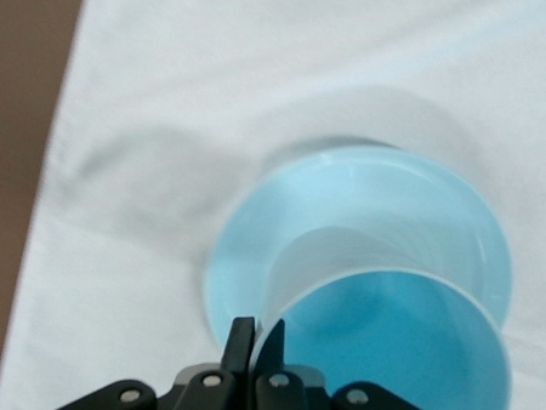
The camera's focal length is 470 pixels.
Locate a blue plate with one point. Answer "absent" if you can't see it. [295, 218]
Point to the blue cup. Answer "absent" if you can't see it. [404, 345]
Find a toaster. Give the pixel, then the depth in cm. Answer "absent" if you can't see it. absent
